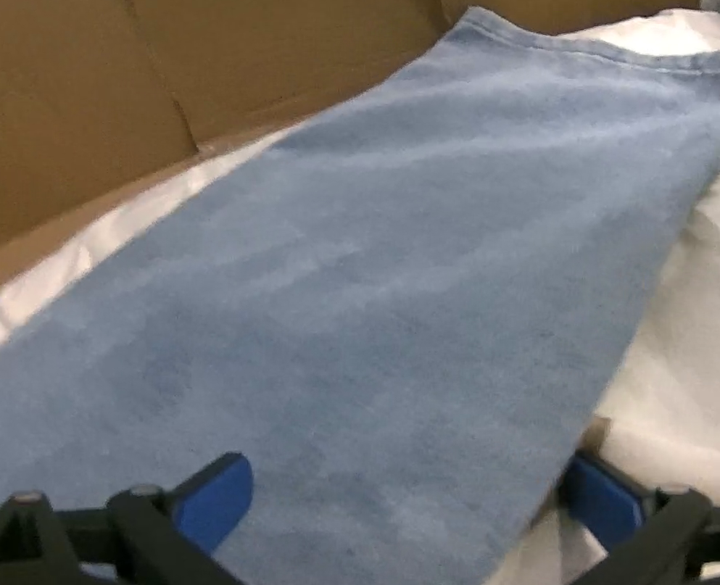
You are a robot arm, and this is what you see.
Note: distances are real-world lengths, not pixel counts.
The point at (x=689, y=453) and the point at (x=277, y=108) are 32.6 cm apart.
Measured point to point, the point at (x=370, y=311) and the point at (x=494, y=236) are 5.5 cm apart.
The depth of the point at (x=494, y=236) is 19.4 cm.
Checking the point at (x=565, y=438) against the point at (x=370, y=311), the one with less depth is the point at (x=565, y=438).
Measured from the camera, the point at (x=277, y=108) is 35.5 cm away.
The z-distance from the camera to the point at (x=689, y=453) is 11.7 cm.
